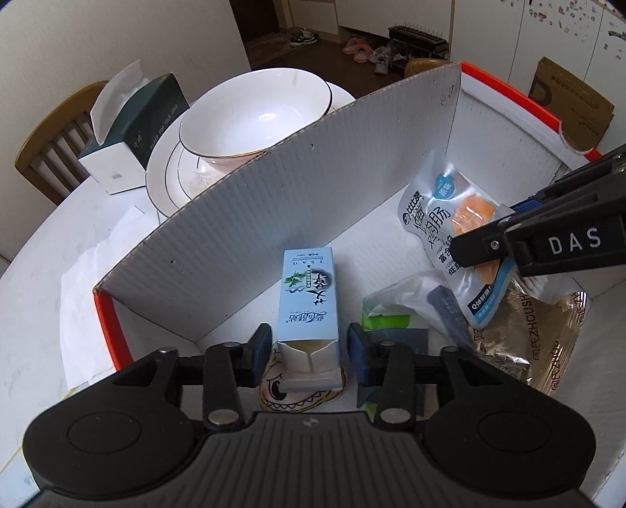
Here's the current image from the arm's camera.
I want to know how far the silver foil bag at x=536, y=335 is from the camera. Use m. 0.122
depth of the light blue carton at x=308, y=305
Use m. 0.150
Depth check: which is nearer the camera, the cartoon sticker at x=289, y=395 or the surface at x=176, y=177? cartoon sticker at x=289, y=395
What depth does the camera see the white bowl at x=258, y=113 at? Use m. 0.217
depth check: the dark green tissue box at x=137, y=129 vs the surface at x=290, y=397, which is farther dark green tissue box at x=137, y=129
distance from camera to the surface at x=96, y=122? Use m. 0.219
